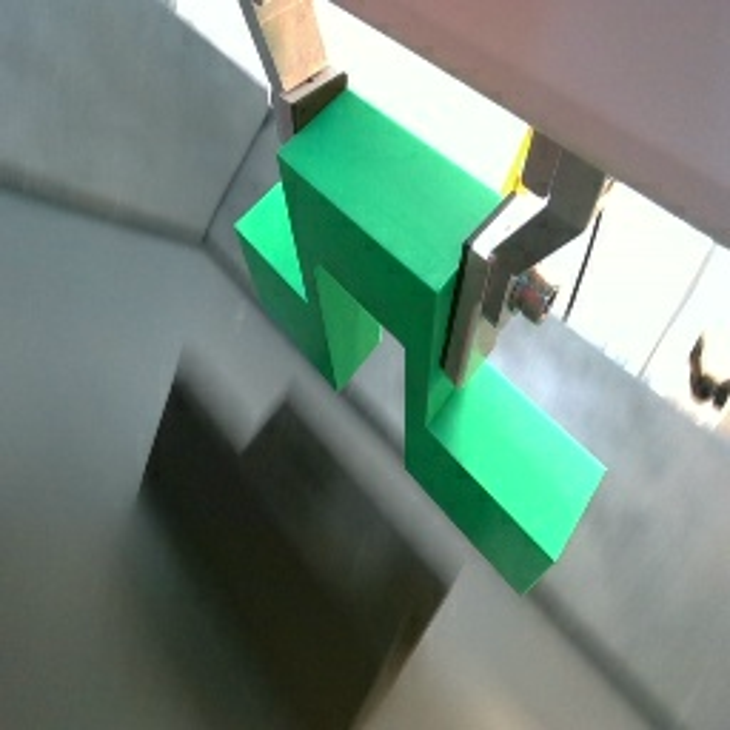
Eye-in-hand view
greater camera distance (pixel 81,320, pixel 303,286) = Pixel 81,320
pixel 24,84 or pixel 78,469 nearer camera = Pixel 78,469
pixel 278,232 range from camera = 19.6 cm
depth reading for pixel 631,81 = 5.8 cm
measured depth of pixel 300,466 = 24.3 cm
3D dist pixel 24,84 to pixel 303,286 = 34.1 cm
